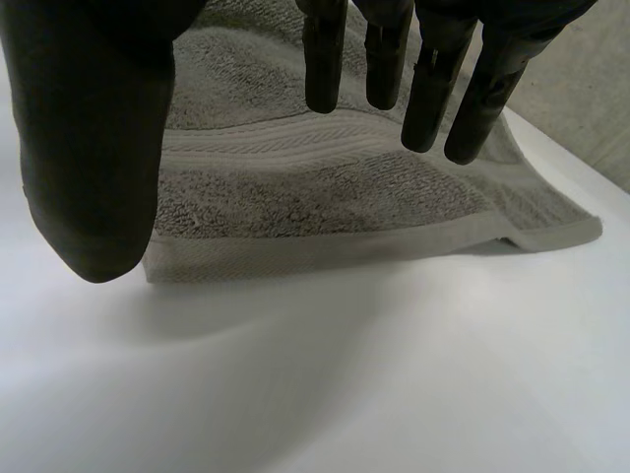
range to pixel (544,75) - 24.8 in
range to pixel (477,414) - 8.6 in
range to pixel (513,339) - 10.2 in
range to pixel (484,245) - 12.4 in
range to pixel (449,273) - 11.1 in
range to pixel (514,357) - 9.9 in
